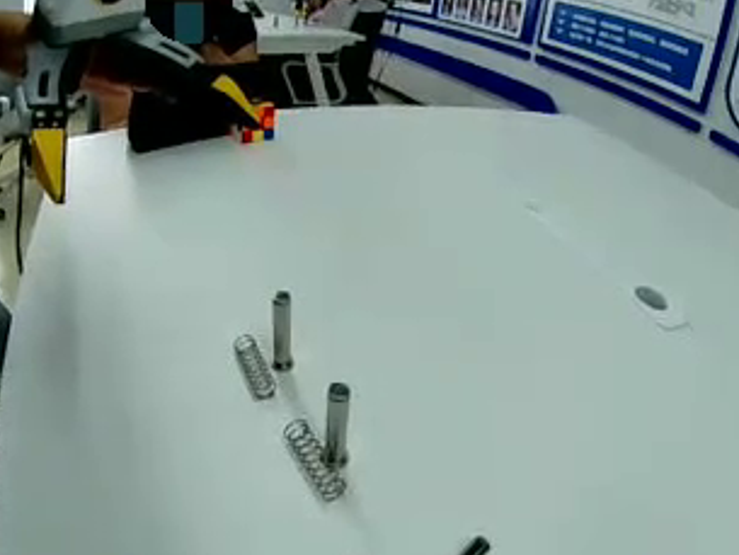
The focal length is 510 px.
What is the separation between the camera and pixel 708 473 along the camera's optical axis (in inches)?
11.35

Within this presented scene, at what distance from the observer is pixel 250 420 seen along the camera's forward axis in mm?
303

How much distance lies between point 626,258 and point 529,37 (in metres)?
2.763

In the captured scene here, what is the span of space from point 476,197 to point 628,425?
37.9 centimetres

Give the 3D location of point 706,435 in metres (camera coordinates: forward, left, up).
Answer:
(0.323, -0.263, -0.115)

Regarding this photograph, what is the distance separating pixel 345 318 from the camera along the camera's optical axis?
0.400 metres

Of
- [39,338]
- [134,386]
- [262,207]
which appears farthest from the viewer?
[262,207]

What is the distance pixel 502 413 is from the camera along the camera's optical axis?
1.077ft

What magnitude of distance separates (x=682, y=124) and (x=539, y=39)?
1103 mm

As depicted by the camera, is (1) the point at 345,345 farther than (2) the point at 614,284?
No

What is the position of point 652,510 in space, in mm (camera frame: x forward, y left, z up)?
(263, -180, -143)

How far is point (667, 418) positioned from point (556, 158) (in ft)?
2.021

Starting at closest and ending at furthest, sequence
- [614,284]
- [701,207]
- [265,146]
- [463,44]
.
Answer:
[614,284] < [265,146] < [701,207] < [463,44]

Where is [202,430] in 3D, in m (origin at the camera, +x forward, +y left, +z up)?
(0.293, 0.104, -0.091)

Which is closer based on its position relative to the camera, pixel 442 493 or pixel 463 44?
pixel 442 493

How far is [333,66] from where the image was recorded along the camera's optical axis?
8.086ft

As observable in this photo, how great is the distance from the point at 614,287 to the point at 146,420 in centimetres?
45.3

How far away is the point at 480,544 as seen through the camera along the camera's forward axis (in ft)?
0.770

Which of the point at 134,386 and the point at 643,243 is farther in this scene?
the point at 643,243

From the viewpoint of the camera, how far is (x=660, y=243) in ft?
2.003

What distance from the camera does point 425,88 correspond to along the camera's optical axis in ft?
12.912

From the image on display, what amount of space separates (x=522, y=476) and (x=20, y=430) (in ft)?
1.069

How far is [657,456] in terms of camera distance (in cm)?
30.1
